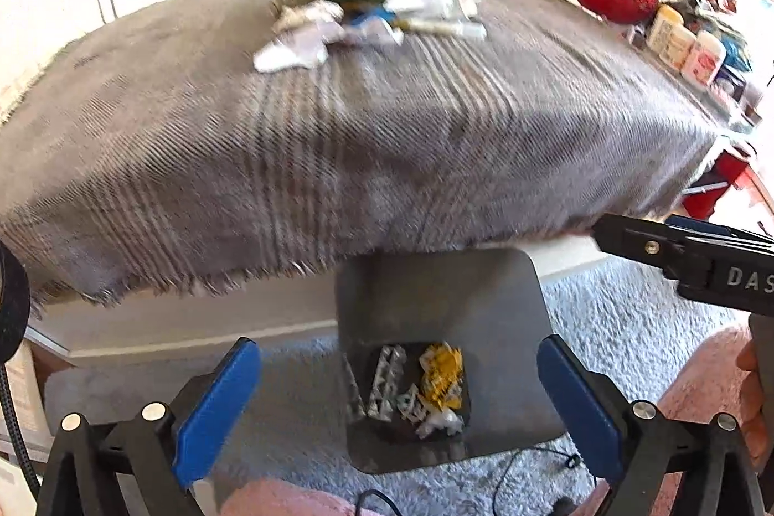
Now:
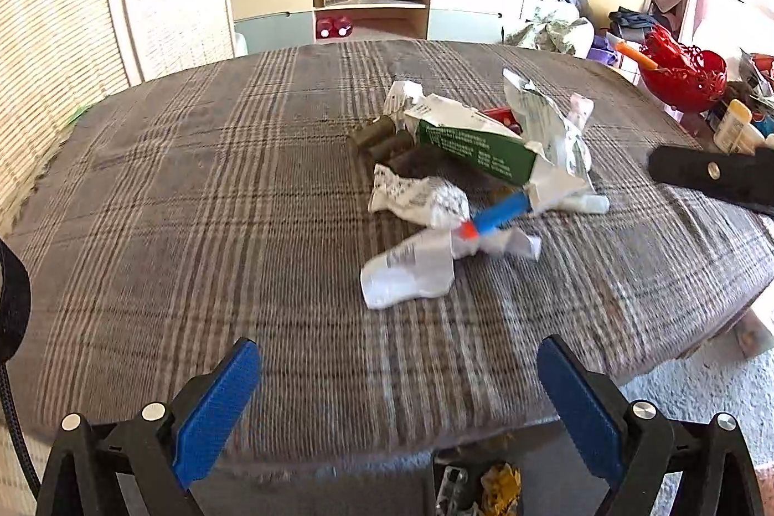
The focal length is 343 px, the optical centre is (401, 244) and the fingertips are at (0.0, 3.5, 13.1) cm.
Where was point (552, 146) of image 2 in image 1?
out of view
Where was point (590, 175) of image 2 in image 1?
[471, 17]
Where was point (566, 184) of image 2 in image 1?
[438, 13]
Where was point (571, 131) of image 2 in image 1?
out of view
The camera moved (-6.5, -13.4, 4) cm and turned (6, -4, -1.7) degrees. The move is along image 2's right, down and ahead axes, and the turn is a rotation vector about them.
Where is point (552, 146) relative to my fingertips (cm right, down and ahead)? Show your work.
Match in image 1: out of view, so can't triangulate
Depth by eye ≈ 24.0 cm
Right of the camera ≈ 11.7 cm
Down from the camera ≈ -7.6 cm
From the fingertips = (right, down, depth) - fingertips = (11.7, -7.6, 24.0) - (0.0, 3.5, 13.1) = (11.7, -11.1, 10.9) cm
Between the fingers? no
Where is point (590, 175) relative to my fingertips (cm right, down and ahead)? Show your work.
Match in image 1: (471, 17)
Lens distortion: too large to triangulate
Depth by eye ≈ 27.6 cm
Right of the camera ≈ 17.4 cm
Down from the camera ≈ -6.4 cm
From the fingertips = (right, down, depth) - fingertips = (17.4, -6.4, 27.6) - (0.0, 3.5, 13.1) = (17.4, -9.9, 14.5) cm
Between the fingers? no
